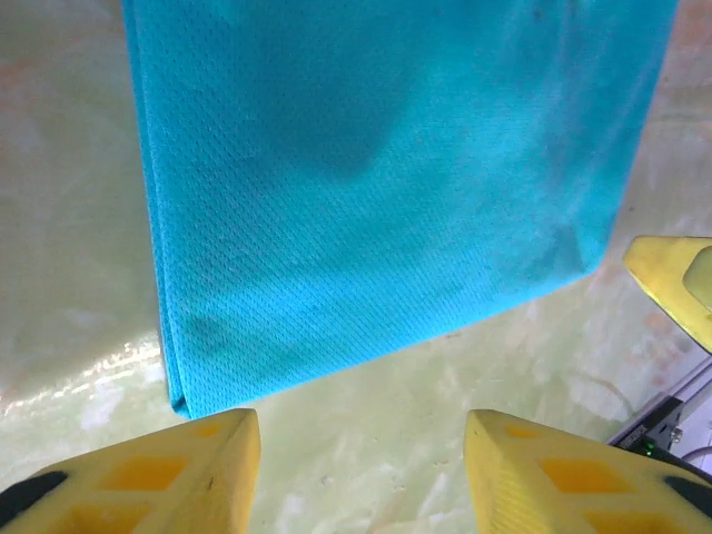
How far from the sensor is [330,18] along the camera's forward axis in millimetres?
112

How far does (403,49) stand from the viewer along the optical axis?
122mm

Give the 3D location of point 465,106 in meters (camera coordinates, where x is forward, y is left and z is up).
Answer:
(0.141, -0.035, 0.052)

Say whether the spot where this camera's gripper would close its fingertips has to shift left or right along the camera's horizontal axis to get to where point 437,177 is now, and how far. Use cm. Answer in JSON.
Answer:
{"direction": "right", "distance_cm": 2.5}

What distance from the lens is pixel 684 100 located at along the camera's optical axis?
0.26m

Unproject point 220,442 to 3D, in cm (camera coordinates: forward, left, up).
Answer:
(7.4, 2.3, -3.0)

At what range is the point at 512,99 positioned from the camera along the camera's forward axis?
0.15 meters

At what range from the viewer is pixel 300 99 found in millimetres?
114

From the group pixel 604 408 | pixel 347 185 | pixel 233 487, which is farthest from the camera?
pixel 604 408

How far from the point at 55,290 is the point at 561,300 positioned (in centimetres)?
22.8

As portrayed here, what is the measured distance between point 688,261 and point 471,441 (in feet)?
0.56

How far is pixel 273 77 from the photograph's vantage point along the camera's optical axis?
109mm

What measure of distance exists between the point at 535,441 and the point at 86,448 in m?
0.11

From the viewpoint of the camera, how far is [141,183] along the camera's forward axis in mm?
101

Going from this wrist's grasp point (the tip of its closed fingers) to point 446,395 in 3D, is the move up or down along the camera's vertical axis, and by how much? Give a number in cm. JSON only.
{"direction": "down", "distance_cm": 2.9}

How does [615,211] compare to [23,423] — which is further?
[615,211]

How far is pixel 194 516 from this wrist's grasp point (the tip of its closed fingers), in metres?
0.04

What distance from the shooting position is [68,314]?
10.0 centimetres

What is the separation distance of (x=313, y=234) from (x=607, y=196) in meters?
0.17

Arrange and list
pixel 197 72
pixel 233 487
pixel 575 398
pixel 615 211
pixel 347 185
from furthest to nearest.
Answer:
pixel 575 398 > pixel 615 211 > pixel 347 185 > pixel 197 72 > pixel 233 487

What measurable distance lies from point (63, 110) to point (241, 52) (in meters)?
0.04

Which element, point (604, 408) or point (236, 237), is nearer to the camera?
point (236, 237)

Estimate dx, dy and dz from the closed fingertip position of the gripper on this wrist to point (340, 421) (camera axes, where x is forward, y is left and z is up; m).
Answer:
(0.067, 0.007, -0.028)

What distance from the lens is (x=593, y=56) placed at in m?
0.18

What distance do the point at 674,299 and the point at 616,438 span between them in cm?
22.5

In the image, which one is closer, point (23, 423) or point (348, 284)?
point (23, 423)

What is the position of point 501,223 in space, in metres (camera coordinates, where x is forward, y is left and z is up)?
(0.168, -0.056, 0.017)
